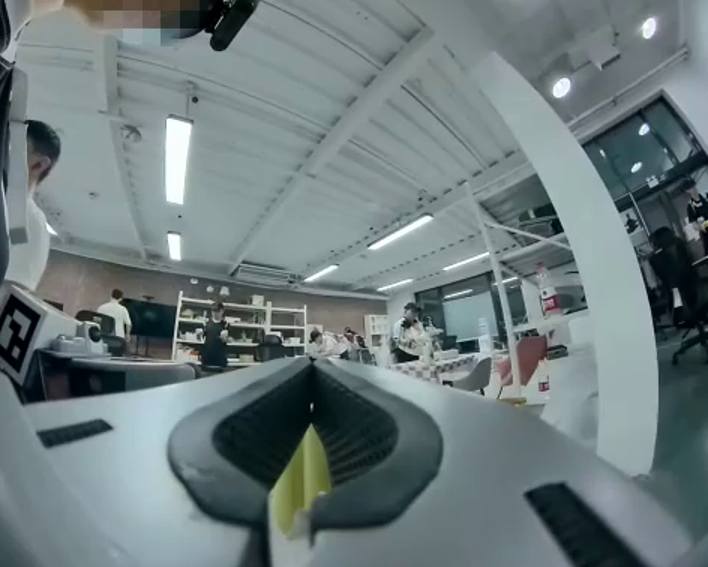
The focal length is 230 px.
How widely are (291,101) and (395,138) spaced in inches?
43.82

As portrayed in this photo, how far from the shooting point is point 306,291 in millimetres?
5868

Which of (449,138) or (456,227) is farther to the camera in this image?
(456,227)

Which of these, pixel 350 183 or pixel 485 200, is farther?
pixel 350 183

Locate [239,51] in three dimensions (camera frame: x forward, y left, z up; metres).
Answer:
(0.982, 0.769, 1.665)

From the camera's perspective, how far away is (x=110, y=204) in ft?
6.942

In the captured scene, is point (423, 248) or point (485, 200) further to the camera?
point (423, 248)

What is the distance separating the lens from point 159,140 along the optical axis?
1.487 meters

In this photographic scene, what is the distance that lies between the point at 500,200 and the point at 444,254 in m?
4.025

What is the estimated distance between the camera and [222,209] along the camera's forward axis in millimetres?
2851

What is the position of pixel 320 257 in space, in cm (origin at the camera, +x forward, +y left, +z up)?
(508.8, 76.4, 59.5)

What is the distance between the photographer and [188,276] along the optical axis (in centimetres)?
443.3

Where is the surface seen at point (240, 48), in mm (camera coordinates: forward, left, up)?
(962, 748, 1670)

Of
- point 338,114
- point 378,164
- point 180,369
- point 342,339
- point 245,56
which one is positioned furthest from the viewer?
point 342,339

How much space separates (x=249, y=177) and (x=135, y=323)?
3.987 meters

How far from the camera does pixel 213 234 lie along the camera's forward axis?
3.513 m

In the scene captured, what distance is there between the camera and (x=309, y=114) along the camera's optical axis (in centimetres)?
166.0

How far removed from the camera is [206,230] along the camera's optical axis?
333.6 centimetres

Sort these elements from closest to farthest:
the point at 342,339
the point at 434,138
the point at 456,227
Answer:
the point at 434,138, the point at 456,227, the point at 342,339

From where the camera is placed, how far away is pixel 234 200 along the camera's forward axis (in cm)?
269.5

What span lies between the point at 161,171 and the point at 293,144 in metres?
1.701

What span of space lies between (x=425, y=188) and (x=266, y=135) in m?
2.153

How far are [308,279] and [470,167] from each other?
3.981 meters
